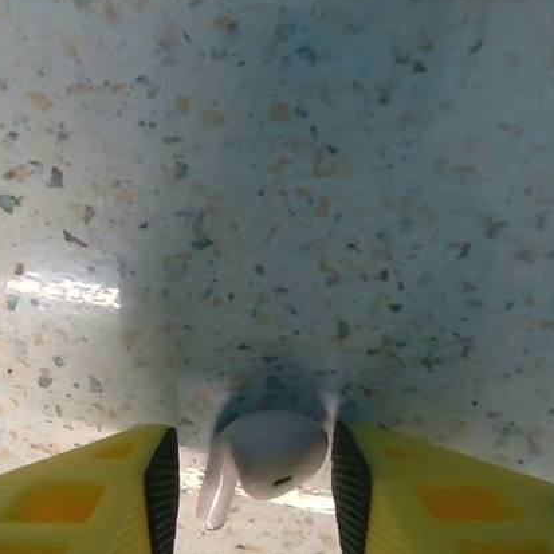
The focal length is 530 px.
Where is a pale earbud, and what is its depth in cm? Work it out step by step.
Pixel: (277, 448)
Opposite edges: (233, 419), (274, 498)
Size in pixels = sqrt((274 - 233)^2 + (498 - 419)^2) = 89 px
Real size: about 1.5 cm
Distance = focal length * real size / size in pixels = 530 * 1.5 / 89 = 8.9 cm
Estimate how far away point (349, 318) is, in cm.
8.3
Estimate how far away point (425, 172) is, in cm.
7.2
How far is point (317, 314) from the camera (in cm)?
8.3
